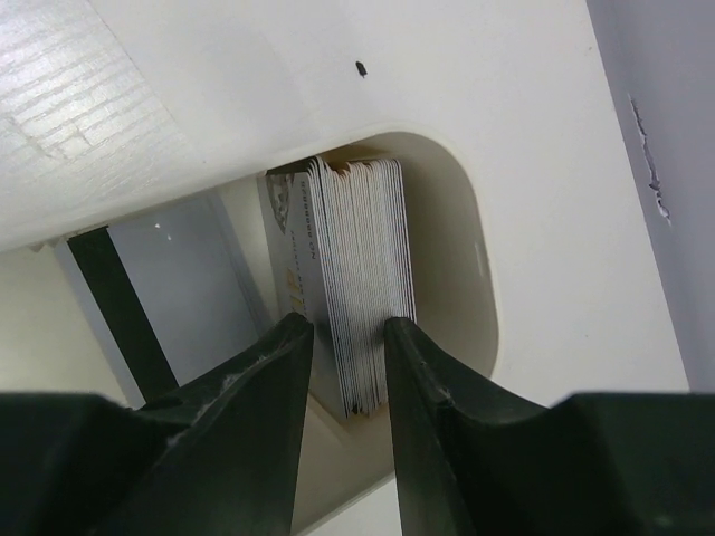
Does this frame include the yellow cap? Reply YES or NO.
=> NO
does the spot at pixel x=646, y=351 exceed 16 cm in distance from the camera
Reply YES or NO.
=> YES
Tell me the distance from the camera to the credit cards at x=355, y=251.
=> The camera's distance to the credit cards at x=355, y=251 comes out to 13.5 cm.
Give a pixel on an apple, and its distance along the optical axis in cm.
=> I can't see the apple here.
